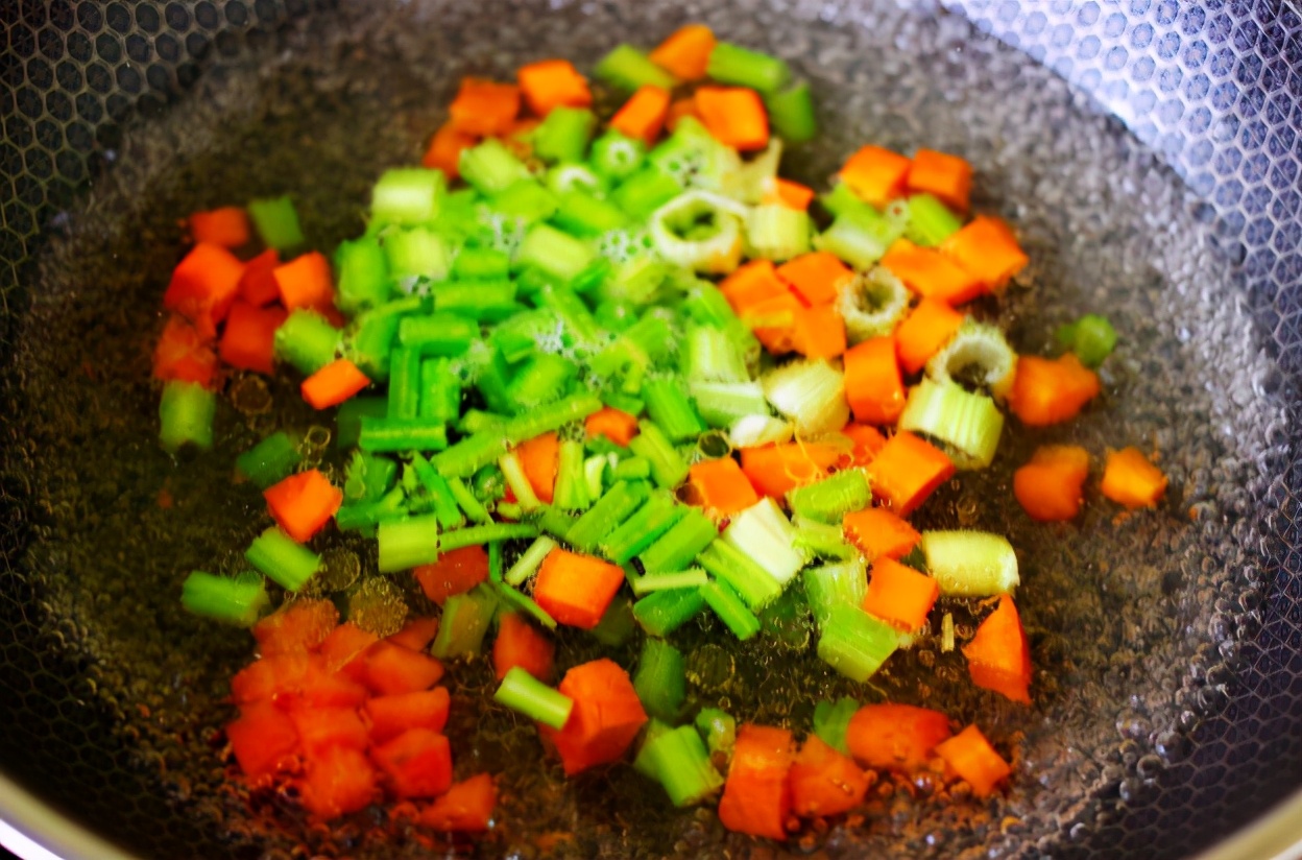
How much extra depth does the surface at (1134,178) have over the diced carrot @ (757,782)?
About 63 mm.
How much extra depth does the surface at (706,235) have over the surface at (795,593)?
About 37 mm.
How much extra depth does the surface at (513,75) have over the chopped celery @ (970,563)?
About 64 mm.
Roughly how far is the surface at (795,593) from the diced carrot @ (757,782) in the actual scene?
Best guess: 33 mm.
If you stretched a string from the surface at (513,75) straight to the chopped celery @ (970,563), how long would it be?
Around 144 mm.
